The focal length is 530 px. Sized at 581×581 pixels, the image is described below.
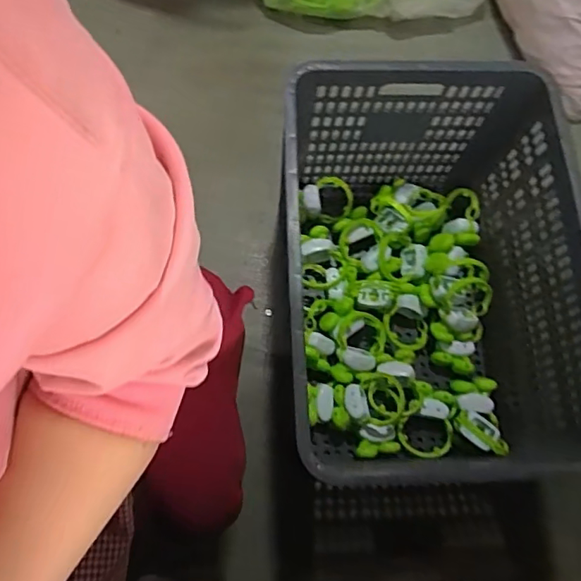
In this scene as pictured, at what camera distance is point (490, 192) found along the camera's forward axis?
1031 millimetres

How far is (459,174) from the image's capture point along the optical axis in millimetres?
1121

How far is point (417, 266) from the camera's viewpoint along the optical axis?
1.061 metres

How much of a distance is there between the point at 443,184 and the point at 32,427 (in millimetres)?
1045

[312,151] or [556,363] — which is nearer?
[556,363]

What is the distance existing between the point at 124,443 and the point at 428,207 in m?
0.938

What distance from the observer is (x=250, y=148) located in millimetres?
1173

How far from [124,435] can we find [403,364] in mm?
782

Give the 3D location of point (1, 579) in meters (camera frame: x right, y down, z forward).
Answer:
(-0.127, 0.127, 0.234)

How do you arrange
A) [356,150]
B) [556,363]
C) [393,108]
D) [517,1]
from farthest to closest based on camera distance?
[517,1]
[356,150]
[393,108]
[556,363]

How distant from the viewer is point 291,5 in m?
1.264

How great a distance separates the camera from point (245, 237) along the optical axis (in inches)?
42.91

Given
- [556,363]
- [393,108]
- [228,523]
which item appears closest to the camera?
[228,523]

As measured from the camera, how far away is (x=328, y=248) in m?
1.048

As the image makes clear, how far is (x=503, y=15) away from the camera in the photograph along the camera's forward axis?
4.066ft

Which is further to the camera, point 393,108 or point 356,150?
point 356,150

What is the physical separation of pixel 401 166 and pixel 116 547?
2.937ft

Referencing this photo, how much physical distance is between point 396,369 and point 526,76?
0.528 meters

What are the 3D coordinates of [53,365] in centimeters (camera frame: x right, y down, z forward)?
(-9.9, 3.1, 22.0)

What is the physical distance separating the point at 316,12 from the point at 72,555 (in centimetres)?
128.8

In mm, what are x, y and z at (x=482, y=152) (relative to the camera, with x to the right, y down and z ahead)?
(378, -271, 1045)

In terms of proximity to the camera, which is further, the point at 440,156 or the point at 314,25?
the point at 314,25

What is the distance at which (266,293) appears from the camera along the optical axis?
1.078 metres
